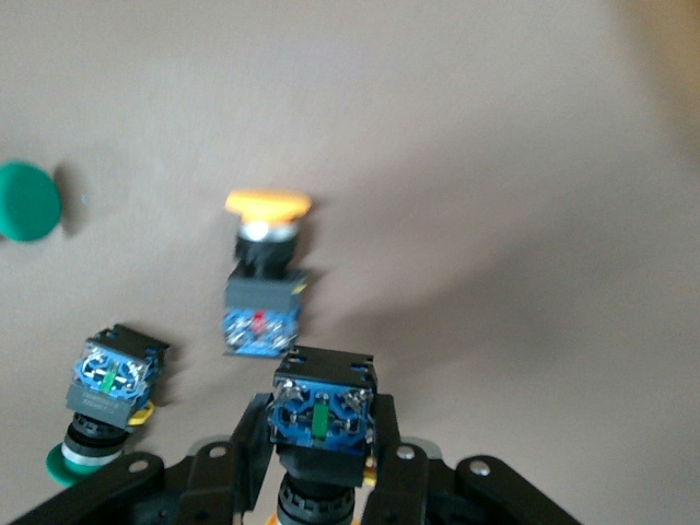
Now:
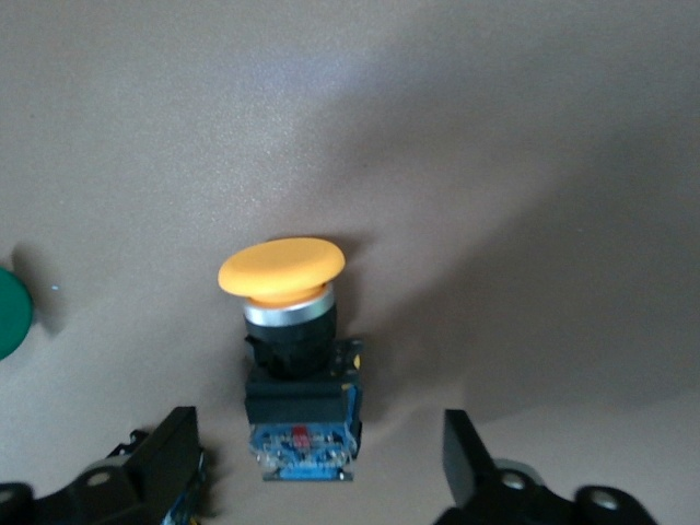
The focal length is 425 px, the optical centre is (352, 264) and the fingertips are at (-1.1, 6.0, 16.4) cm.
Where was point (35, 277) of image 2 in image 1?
[68, 188]
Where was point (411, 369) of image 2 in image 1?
[336, 300]
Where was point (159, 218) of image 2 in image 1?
[180, 161]
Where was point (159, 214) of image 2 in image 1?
[180, 159]
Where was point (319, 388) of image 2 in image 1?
[278, 286]
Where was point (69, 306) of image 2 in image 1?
[89, 216]
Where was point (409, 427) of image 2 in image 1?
[328, 342]
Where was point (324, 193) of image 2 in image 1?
[303, 164]
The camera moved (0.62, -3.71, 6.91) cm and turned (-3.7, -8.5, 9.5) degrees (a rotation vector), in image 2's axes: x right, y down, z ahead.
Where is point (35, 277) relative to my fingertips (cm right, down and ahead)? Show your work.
In image 1: (68, 188)
Lens distortion: small
Without the rotation = (68, 188) rotated by (3.7, 8.5, -9.5) degrees = (139, 207)
Parallax in x = 139 − 35 = 104 px
Pixels from centre = 139 − 352 = -213 px
Depth = (focal length × move right − pixels from centre × move ahead) / parallax = (425 × 0.62 − (-213) × 6.91) / 104 = (263.5 − (-1471.83)) / 104 = 1735.33 / 104 = 16.7 cm
Right of the camera ≈ -12.7 cm
Down from the camera ≈ 0.5 cm
From the fingertips = (right, down, depth) − fingertips = (-12.7, 0.5, 16.7) − (-1.1, 6.0, 16.4) = (-11.6, -5.5, 0.3) cm
Is that point where the fingertips would close? no
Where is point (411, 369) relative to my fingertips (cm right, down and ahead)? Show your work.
In image 1: (336, 300)
Lens distortion: small
Without the rotation = (336, 300) rotated by (3.7, 8.5, -9.5) degrees = (403, 270)
Parallax in y = 270 − 369 = -99 px
Pixels from centre = 270 − 264 = 6 px
Depth = (focal length × move down − pixels from centre × move ahead) / parallax = (425 × (-3.71) − 6 × 6.91) / (-99) = (-1576.75 − 41.46) / (-99) = -1618.21 / (-99) = 16.3 cm
Right of the camera = (x − centre x) × depth / focal length = (411 − 352) × 16.3 / 425 = 2.3 cm
Down from the camera = (y − centre y) × depth / focal length = (369 − 264) × 16.3 / 425 = 4.0 cm
From the fingertips = (right, down, depth) − fingertips = (2.3, 4.0, 16.3) − (-1.1, 6.0, 16.4) = (3.4, -2.0, -0.1) cm
Is that point where the fingertips would close? no
